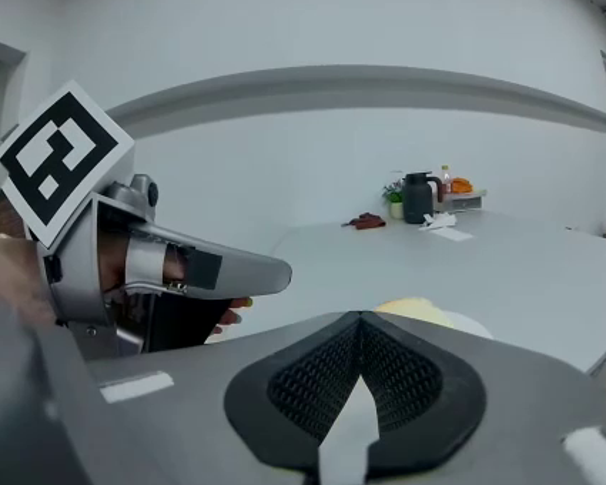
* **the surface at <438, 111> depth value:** 850 millimeters
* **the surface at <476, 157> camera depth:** 891 millimeters
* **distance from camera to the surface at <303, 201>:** 1051 millimeters
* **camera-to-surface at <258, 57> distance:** 757 millimeters
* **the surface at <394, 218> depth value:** 965 millimeters
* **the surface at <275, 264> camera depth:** 153 millimeters
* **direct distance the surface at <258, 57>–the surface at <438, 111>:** 953 millimeters
